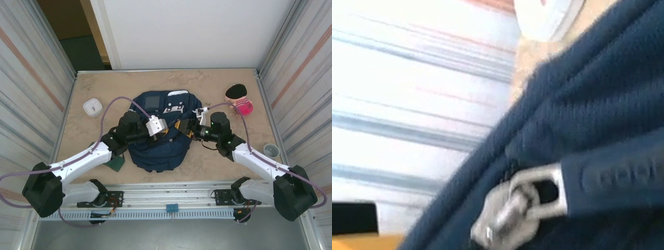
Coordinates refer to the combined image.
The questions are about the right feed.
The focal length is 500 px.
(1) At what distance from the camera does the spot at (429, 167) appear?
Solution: Approx. 748 millimetres
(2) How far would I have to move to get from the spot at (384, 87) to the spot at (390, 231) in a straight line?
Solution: Approx. 207 millimetres
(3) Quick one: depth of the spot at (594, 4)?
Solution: Approx. 519 millimetres
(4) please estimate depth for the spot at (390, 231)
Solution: Approx. 733 millimetres
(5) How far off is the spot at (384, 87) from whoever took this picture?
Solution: Approx. 724 millimetres
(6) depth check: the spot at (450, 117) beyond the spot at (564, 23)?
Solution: Yes
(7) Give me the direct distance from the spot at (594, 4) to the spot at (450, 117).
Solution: Approx. 311 millimetres
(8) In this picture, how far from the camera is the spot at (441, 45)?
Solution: Approx. 747 millimetres
